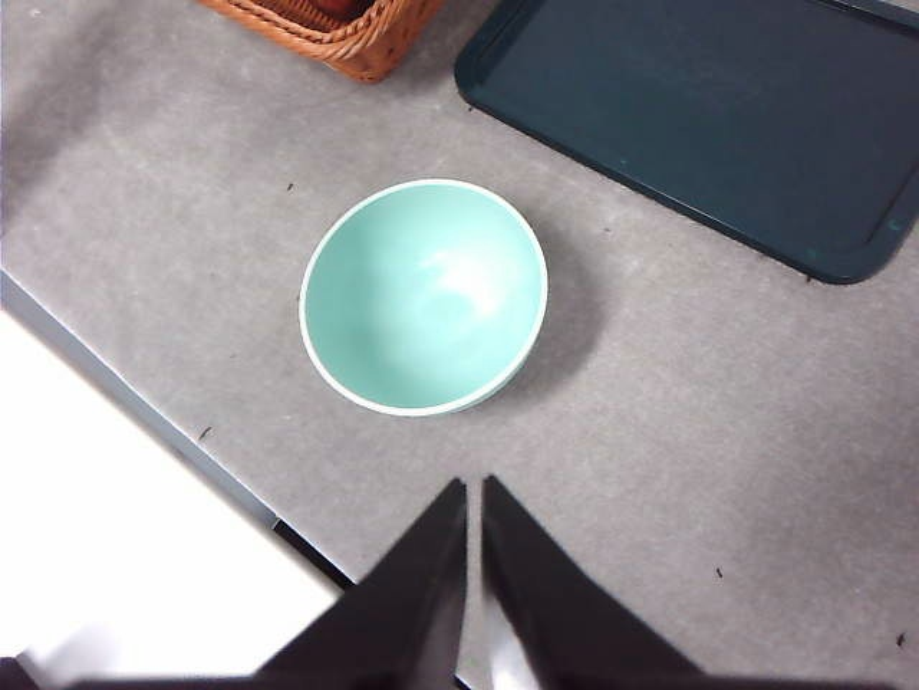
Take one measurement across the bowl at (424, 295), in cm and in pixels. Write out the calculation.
Actual span ≈ 11.9 cm
Edge pixels: (300, 298), (546, 298)
Apparent span = 546 - 300 = 246 px
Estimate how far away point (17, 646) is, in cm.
34.5
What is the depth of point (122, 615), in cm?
34.0
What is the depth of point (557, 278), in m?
0.35
